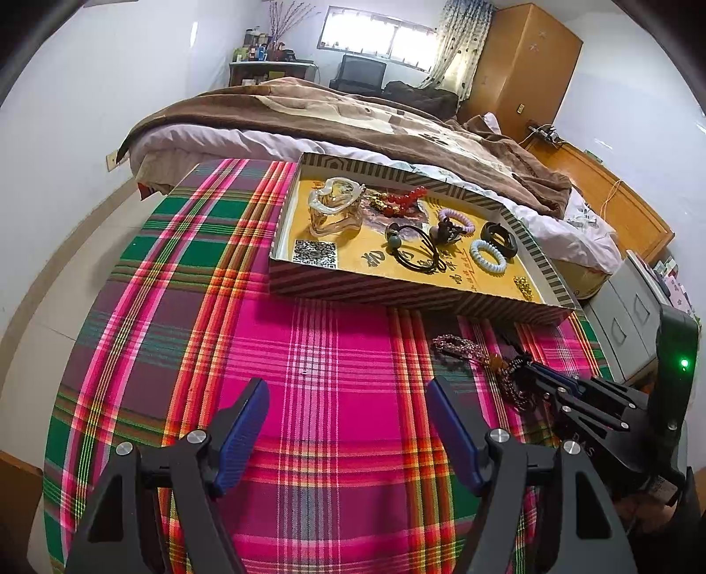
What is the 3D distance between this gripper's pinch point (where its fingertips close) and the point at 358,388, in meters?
0.041

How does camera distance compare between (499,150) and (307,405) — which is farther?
(499,150)

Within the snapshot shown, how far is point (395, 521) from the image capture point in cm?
11.7

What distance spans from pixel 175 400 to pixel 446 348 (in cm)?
19.3

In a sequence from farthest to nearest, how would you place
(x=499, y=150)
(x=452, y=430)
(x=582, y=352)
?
(x=499, y=150)
(x=582, y=352)
(x=452, y=430)

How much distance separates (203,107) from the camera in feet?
1.737

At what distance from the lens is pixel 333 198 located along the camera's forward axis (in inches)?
9.45

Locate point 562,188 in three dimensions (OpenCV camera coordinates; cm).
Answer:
(106.3, -60.5, 94.6)

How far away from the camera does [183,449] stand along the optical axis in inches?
2.56

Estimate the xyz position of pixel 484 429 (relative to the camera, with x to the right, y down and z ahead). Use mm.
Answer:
(46, 41, 78)

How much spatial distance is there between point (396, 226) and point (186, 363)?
0.222 meters

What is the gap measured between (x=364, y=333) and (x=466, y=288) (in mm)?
126

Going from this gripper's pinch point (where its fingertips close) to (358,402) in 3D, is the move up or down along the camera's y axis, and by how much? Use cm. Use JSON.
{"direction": "down", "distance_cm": 2.3}

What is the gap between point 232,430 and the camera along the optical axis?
79 mm

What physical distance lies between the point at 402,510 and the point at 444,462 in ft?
0.137

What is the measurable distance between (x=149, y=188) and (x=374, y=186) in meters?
0.739

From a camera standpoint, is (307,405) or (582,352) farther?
(582,352)

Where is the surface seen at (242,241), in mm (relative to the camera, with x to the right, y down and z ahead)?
(-100, -63, 231)

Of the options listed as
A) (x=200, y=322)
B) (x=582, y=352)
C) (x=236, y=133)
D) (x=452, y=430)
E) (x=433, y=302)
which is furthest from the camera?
(x=236, y=133)

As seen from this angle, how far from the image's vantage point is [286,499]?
4.52 inches

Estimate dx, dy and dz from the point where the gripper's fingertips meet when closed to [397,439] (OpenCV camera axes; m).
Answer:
(0.029, 0.044, 0.020)

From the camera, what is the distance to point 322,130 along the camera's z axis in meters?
0.636

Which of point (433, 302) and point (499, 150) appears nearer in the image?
point (433, 302)

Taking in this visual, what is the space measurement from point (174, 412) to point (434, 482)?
16.1 centimetres

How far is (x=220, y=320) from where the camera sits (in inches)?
6.89

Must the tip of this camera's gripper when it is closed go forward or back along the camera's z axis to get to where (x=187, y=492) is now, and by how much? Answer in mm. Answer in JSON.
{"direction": "back", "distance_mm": 81}

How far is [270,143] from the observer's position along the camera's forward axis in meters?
0.546
